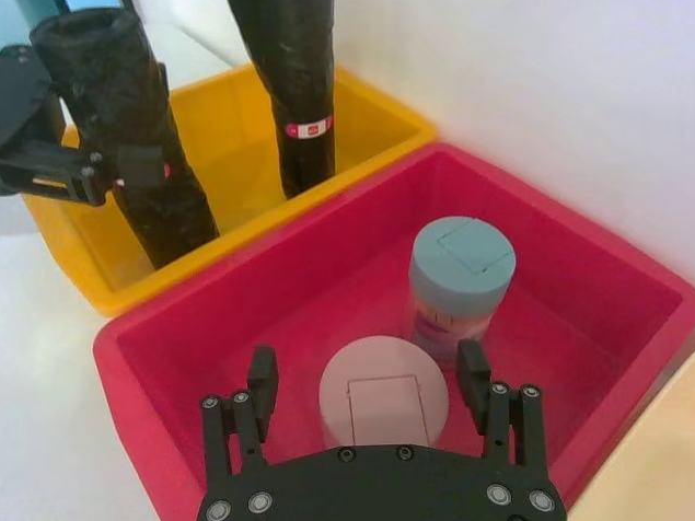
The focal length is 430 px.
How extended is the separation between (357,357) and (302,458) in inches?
2.53

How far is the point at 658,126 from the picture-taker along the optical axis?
0.667ft

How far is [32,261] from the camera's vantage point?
0.306 metres

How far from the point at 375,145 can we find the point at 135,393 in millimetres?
248

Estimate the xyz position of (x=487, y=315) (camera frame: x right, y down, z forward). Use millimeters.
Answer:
(69, 27, 210)

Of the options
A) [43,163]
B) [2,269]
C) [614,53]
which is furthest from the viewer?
[2,269]

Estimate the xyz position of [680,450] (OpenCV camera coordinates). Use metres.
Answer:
(0.171, 0.098, 0.218)

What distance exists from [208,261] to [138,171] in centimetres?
5.6

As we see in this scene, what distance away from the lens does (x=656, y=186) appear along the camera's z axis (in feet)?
0.712

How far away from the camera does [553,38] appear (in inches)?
8.72

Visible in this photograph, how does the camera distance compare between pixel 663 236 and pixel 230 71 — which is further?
pixel 230 71

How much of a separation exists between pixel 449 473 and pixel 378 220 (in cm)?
19.4

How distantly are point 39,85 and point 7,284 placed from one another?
6.57 inches

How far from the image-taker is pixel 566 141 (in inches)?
9.57

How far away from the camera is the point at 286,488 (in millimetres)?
102

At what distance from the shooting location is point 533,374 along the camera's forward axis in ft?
0.811

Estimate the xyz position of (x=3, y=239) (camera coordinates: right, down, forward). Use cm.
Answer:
(-25.7, -1.6, 32.0)

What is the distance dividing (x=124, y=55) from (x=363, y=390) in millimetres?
179

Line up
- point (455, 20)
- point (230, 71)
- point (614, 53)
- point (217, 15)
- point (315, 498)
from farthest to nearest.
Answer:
point (217, 15)
point (230, 71)
point (455, 20)
point (614, 53)
point (315, 498)

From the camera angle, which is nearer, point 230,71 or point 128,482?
point 128,482

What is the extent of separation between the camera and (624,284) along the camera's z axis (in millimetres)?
226

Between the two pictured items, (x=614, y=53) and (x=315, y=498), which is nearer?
(x=315, y=498)

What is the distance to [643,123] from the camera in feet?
0.681
